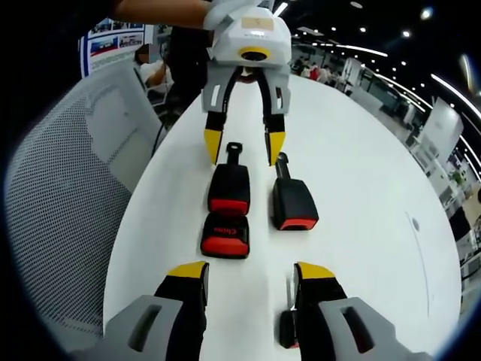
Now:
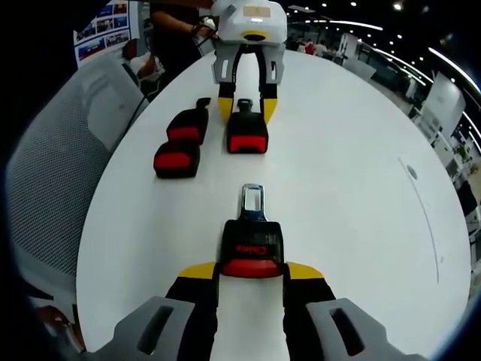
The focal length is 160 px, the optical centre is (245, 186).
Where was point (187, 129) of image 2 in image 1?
[234, 201]
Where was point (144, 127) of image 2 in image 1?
[166, 171]
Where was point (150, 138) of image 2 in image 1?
[177, 190]
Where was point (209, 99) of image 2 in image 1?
[240, 145]
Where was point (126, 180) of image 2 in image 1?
[155, 247]
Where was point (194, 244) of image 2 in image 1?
[250, 323]
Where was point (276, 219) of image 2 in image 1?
hidden
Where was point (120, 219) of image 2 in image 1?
hidden
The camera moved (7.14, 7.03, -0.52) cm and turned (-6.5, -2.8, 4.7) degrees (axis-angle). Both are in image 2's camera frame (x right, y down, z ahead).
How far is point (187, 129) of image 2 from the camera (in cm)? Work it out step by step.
In image 1: (234, 201)
Lens distortion: too large to triangulate
Depth: about 18.8 cm
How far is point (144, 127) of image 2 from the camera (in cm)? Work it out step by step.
In image 1: (166, 171)
Lens distortion: too large to triangulate
Depth: about 24.4 cm
